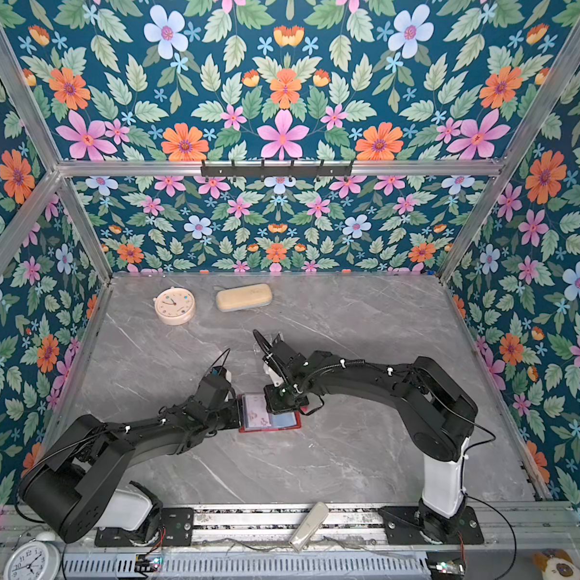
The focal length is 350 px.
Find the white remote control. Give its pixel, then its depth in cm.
(317, 513), 74.1 cm
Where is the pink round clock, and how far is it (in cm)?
(174, 305), 111.6 cm
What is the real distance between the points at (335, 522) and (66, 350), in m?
0.858
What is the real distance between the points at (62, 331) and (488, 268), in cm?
126.0
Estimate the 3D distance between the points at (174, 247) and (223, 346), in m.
0.387
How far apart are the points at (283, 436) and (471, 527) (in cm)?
43.4
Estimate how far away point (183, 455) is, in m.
0.861
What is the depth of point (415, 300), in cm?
116.3
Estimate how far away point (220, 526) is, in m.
0.770
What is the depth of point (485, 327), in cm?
106.5
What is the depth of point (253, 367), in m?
1.003
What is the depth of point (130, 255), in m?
1.216
